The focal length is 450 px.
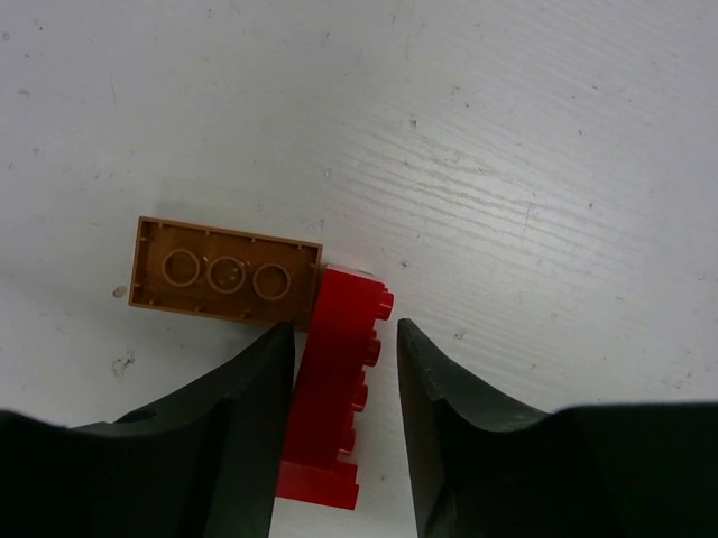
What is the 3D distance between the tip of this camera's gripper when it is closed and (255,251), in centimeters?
4.3

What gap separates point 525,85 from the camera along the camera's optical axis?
0.165 metres

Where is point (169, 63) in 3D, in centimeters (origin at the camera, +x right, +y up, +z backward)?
(-6.9, 7.6, -15.9)

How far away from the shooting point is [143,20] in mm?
157

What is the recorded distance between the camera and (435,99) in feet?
0.539

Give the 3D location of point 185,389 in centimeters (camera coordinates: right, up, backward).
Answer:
(-3.6, -2.4, -8.9)

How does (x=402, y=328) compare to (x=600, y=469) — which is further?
(x=402, y=328)

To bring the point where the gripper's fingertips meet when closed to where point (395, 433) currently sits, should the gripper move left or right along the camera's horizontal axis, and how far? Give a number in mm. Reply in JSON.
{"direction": "right", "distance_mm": 19}

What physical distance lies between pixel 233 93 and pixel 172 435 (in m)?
0.138

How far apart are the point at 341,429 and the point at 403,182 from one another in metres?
0.091

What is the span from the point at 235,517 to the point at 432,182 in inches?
5.01

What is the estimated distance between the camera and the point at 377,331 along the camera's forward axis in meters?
0.170

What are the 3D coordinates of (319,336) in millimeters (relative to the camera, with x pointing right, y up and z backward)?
(-13, -20, -139)

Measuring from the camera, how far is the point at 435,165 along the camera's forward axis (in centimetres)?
16.6

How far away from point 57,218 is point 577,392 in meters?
0.210

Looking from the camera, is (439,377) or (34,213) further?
(34,213)

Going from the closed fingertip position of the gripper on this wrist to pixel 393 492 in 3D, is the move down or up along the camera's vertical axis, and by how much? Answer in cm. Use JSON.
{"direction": "down", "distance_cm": 6.9}

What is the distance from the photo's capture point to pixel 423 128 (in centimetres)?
16.5

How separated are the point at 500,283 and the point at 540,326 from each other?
24mm

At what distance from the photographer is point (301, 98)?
162mm

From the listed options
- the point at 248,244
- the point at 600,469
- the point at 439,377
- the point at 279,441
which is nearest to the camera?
the point at 600,469

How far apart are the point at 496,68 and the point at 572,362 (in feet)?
0.385

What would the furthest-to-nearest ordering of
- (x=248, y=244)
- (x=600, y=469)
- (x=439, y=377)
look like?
(x=248, y=244) > (x=439, y=377) > (x=600, y=469)

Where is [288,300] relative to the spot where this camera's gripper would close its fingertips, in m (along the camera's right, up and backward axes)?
(-0.021, 0.009, -0.009)

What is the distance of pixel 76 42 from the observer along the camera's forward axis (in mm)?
157

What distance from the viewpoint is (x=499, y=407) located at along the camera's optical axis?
0.245ft

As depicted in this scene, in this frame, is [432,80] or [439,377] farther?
[432,80]
